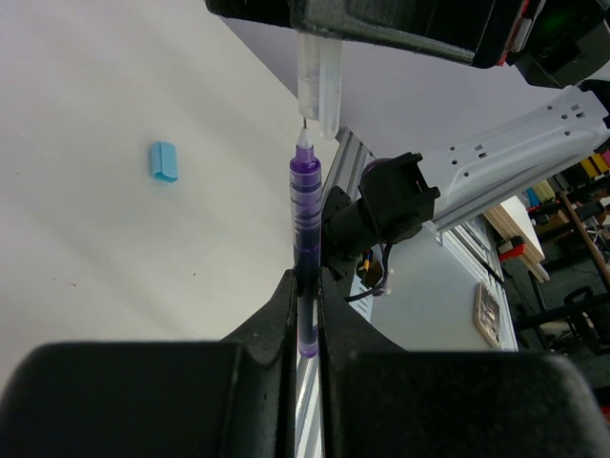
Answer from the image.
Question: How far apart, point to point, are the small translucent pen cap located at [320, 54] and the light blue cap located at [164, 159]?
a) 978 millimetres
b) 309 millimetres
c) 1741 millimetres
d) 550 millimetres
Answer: b

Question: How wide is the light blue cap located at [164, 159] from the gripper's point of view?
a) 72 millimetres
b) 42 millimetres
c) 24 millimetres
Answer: c

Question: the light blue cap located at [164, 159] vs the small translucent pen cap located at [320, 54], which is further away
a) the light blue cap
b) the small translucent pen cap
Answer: a

